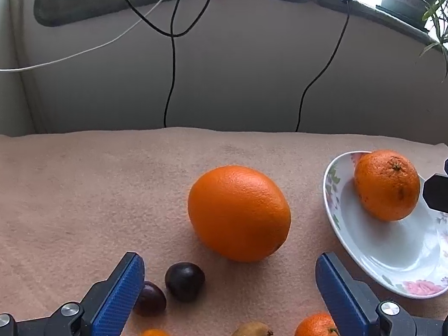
[request] how wide is the large smooth orange at (238, 212), more than 0.1 m?
[reply] no
[request] The flowered white plate at (411, 254) and the large smooth orange at (238, 212): which one is nearer to the camera?
[reply] Closer: the large smooth orange
